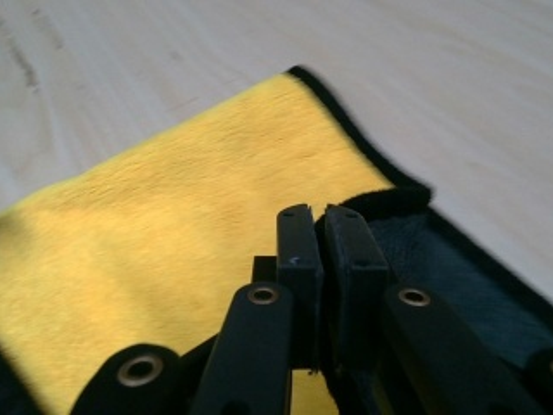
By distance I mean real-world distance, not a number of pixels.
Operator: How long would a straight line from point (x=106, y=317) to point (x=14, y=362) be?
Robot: Somewhere around 31 mm.
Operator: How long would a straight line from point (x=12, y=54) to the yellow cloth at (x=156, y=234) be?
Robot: Somewhere around 184 mm.
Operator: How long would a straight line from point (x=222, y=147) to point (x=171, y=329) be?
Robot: Somewhere around 81 mm.
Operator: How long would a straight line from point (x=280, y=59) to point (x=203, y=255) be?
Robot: Somewhere around 141 mm.
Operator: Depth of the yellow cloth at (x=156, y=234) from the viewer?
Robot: Close to 154 mm.
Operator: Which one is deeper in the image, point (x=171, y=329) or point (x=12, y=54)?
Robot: Point (x=12, y=54) lies farther out.
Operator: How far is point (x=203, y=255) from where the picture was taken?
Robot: Roughly 149 mm from the viewpoint.
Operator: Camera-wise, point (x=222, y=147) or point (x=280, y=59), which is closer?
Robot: Point (x=222, y=147), by the look of it.
